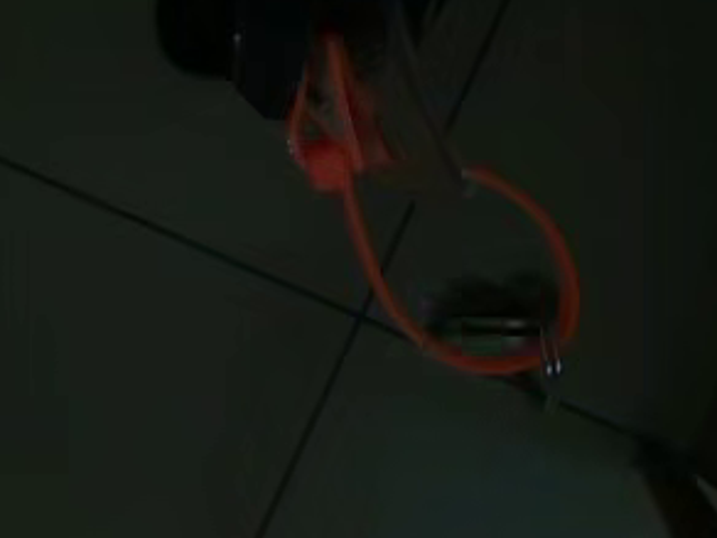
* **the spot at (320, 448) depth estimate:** 28.0 inches
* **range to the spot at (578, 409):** 28.4 inches
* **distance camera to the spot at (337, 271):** 26.9 inches
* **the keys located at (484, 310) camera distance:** 27.7 inches
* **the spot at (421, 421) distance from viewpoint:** 28.0 inches
